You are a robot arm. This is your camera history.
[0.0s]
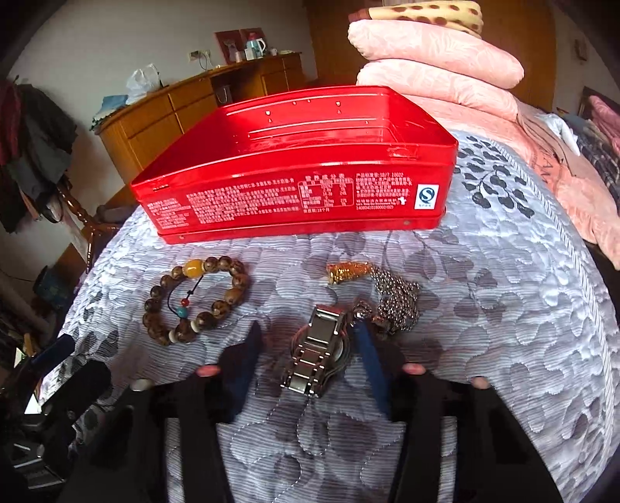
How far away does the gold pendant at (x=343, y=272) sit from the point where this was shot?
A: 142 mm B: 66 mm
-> A
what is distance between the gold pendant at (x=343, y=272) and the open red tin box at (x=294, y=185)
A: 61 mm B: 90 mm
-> A
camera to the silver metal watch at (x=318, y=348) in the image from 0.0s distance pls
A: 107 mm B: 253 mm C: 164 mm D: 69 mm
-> A
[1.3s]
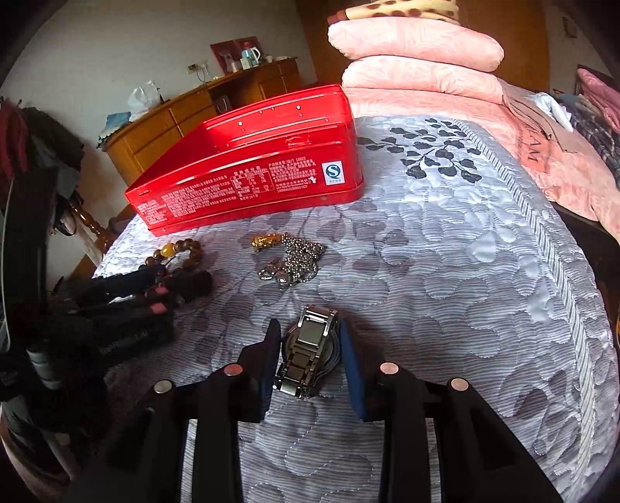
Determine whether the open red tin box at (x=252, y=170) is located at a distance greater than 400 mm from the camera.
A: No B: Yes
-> A
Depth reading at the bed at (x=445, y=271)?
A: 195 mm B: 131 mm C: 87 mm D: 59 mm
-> B
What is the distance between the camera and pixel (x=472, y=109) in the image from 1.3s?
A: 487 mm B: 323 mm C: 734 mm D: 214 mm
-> A
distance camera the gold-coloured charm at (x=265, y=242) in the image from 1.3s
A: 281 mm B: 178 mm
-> B
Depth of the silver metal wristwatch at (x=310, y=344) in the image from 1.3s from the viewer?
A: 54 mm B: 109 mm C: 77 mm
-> B
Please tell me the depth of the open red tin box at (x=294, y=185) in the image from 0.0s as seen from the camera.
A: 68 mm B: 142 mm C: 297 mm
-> B
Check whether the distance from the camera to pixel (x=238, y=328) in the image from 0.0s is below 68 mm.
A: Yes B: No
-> B
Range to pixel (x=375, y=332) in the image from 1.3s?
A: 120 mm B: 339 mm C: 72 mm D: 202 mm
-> A
